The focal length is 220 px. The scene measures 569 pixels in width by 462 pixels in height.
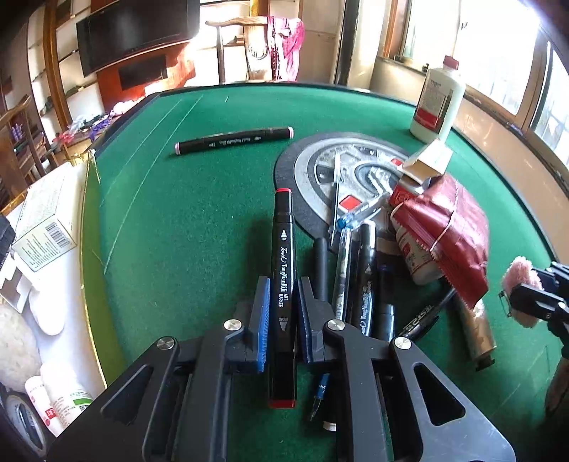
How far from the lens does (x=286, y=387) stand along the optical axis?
0.08m

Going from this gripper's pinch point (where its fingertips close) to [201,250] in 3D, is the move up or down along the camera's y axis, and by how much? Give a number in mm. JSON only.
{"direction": "up", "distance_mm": 21}

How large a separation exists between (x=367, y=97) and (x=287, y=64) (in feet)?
2.19

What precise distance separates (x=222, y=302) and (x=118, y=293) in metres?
0.08

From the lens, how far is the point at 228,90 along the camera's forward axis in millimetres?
426

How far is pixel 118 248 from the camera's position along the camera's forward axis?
0.15 meters

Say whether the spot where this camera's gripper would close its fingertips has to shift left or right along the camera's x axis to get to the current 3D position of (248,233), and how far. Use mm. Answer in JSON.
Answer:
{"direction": "left", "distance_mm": 25}

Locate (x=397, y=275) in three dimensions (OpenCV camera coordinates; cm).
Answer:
(8.6, 3.3, 14.6)

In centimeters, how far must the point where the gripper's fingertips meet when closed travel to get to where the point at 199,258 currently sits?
6.3

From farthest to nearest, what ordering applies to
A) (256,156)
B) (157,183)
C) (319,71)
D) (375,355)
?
(319,71), (256,156), (157,183), (375,355)

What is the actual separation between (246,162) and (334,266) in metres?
0.14

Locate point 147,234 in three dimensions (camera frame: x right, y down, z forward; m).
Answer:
(-0.113, 0.001, 0.159)

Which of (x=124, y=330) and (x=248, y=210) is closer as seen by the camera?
(x=124, y=330)

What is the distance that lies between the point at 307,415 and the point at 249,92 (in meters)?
0.53

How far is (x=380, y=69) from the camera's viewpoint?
137.2 centimetres

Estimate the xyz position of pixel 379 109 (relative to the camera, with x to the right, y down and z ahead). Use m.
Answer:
(0.220, -0.277, 0.402)

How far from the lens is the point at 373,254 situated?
0.464ft

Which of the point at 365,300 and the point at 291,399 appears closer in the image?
the point at 291,399

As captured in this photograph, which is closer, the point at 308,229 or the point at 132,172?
the point at 308,229

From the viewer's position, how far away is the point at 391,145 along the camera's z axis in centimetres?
28.2

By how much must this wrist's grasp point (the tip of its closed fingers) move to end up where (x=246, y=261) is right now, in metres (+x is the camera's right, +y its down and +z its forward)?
(-0.024, -0.015, 0.020)

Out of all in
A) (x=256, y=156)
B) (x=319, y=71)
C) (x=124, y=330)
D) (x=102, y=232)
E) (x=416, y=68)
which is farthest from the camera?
(x=319, y=71)

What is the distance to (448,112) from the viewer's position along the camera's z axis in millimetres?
251

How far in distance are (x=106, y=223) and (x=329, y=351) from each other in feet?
0.71

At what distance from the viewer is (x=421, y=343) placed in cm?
11.3

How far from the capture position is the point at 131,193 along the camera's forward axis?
189 millimetres

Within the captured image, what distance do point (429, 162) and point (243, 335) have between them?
21.5cm
